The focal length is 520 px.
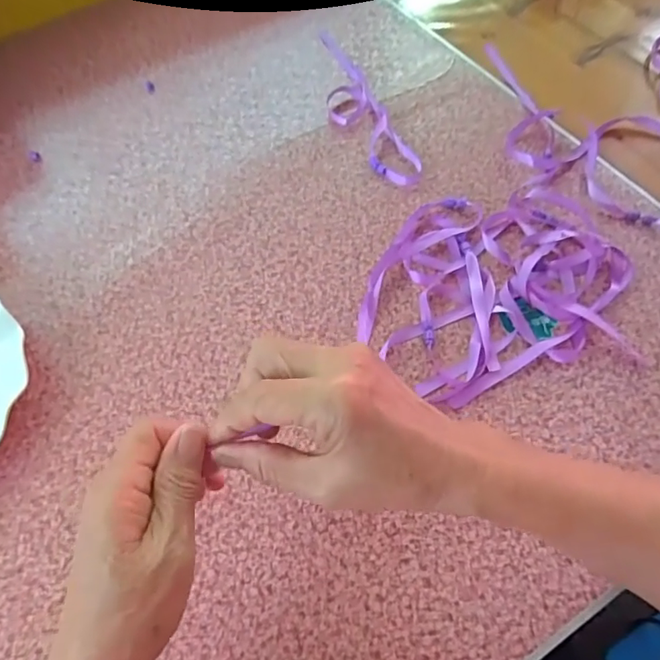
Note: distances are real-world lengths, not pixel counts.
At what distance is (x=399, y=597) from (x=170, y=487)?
0.171 metres

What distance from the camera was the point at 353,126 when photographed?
1.773 ft

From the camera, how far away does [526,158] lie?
0.497 meters

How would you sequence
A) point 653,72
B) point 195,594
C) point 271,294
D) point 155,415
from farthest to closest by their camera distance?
point 653,72, point 271,294, point 155,415, point 195,594

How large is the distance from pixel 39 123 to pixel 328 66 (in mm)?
323

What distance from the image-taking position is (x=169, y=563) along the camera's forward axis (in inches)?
9.36

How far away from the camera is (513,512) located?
10.05 inches

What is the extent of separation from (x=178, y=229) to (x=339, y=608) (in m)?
0.347

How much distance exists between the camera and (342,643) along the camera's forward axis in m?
0.322

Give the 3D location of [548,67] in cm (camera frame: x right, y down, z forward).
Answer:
(24.7, -29.6, 58.6)

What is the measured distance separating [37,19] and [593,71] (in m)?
0.659

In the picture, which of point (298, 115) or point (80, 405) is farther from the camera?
point (298, 115)

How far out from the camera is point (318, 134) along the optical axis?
0.538 meters

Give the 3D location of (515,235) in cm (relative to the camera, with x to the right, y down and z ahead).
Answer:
(16.7, -8.6, 46.8)

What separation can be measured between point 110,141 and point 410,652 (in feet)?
1.756

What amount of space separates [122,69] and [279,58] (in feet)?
0.602

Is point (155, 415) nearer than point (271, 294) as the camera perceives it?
Yes

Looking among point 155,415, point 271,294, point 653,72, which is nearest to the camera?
point 155,415

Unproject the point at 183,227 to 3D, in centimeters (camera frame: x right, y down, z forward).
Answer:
(-13.7, -9.6, 48.7)

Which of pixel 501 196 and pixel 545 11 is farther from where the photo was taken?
pixel 545 11

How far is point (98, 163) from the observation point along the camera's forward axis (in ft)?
1.744

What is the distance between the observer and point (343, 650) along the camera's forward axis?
320 millimetres

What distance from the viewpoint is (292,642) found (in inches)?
12.73
